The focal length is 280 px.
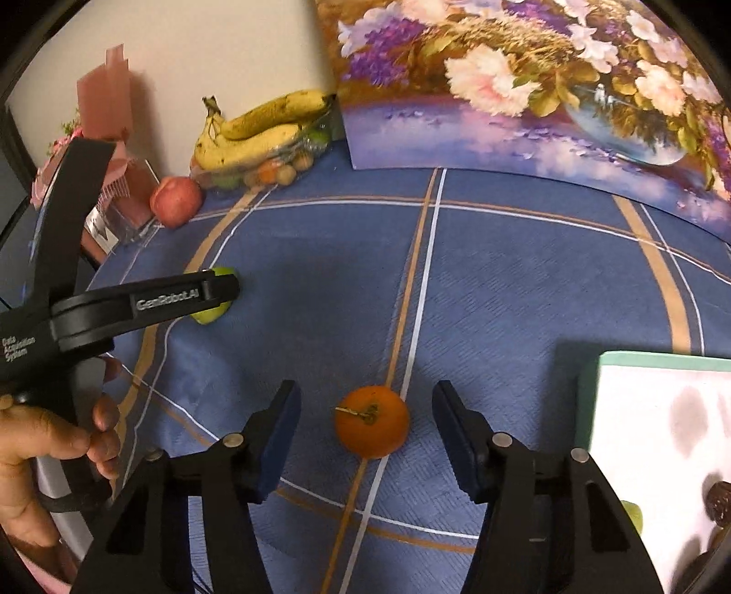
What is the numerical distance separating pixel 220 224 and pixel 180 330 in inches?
5.68

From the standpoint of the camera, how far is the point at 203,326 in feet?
0.672

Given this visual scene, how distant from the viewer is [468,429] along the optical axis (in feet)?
0.259

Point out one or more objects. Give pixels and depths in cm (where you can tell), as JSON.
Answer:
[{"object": "dark fruit", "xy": [719, 505]}, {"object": "orange", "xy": [370, 421], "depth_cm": 11.5}]

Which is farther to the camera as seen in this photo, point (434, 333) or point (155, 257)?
point (155, 257)

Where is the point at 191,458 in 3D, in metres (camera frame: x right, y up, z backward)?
(-0.054, -0.045, -0.066)

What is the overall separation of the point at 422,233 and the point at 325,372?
0.122 metres

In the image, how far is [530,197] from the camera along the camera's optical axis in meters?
0.202

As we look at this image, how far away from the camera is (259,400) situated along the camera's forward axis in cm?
16.0

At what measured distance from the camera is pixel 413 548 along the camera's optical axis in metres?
0.100

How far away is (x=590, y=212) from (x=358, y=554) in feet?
1.001

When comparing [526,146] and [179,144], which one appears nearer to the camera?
[526,146]

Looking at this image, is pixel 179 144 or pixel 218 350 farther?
pixel 179 144

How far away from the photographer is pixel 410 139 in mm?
238

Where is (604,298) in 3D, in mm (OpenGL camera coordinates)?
(160, 10, -135)

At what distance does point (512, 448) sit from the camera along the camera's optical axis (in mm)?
67

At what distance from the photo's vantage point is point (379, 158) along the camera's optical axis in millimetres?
263

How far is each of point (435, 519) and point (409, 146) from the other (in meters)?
0.302
